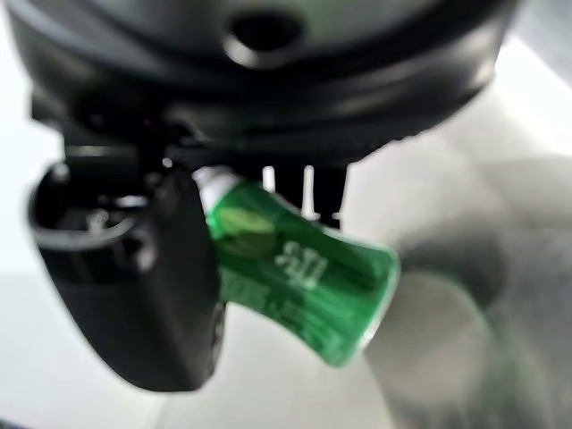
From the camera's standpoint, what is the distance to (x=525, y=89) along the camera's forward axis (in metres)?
0.13

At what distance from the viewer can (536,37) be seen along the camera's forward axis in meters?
0.13

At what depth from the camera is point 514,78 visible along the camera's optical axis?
0.13m

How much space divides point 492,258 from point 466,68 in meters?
0.11

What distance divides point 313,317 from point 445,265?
0.335 ft

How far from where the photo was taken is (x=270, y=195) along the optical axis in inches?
3.57

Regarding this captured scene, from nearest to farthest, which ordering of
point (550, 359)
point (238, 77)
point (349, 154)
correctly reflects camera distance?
point (238, 77) < point (349, 154) < point (550, 359)

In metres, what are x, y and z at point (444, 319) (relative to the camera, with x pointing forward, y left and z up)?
(0.128, -0.075, -0.045)

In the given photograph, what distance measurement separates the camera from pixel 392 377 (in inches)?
5.36

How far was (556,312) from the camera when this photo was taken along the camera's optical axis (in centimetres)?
10.6

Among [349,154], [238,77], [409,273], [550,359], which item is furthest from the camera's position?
[409,273]

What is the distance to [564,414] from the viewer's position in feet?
0.32

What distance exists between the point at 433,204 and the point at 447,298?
0.06m

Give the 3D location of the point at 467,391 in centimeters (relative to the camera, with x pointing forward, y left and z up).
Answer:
(11.5, -7.8, -7.2)

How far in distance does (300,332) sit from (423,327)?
82mm

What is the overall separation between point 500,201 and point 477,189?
13mm

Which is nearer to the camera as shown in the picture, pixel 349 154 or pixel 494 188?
pixel 349 154

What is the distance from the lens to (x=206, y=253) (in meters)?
0.07

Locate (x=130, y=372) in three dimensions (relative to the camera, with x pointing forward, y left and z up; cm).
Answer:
(6.3, 3.6, -3.5)

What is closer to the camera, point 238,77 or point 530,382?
point 238,77

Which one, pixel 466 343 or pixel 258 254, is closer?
pixel 258 254

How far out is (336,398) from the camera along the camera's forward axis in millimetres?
162

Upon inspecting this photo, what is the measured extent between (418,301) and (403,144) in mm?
115
